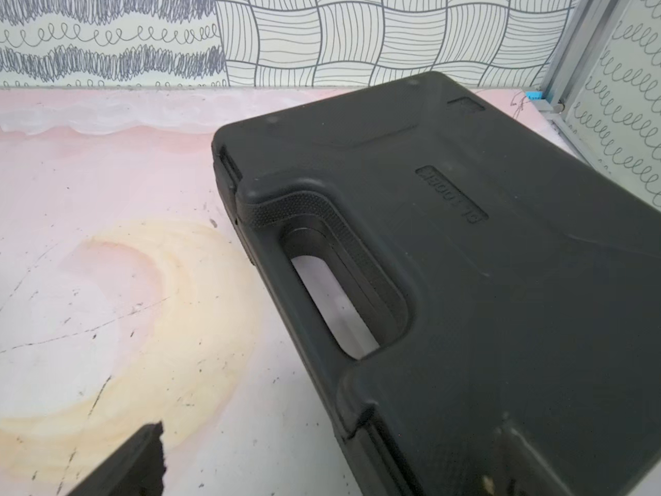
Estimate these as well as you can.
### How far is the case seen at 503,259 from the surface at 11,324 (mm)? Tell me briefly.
The 3D distance between the case seen at 503,259 and the surface at 11,324 comes to 264 mm.

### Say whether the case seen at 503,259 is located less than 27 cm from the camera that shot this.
Yes.

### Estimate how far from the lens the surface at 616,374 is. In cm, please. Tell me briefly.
The distance from the camera to the surface at 616,374 is 12.5 cm.

